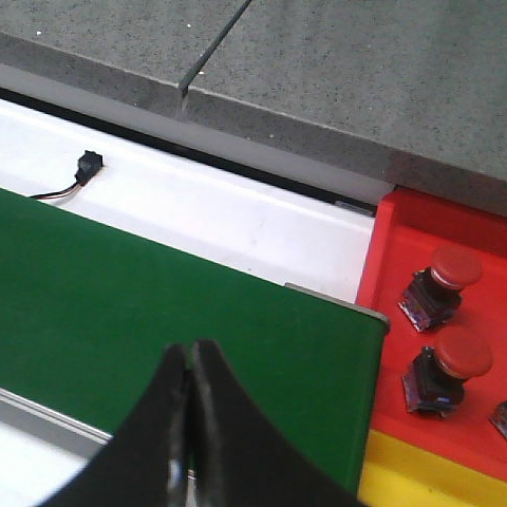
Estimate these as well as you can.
### What's the forward offset of the red button at [464, 356] from the fingertips along the tool axis, in inches? Just the number.
7.9

### left or right of the gripper, the red button at [464, 356]?
right

